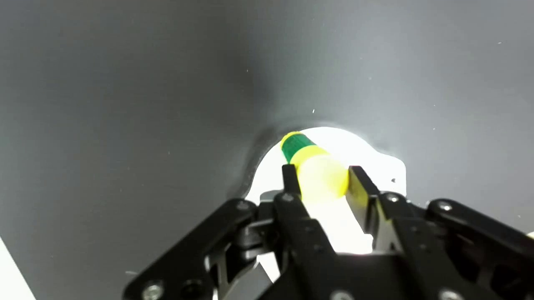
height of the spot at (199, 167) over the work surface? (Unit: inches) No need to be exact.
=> about 0 inches
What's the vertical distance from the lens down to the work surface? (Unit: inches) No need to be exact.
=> about 13 inches
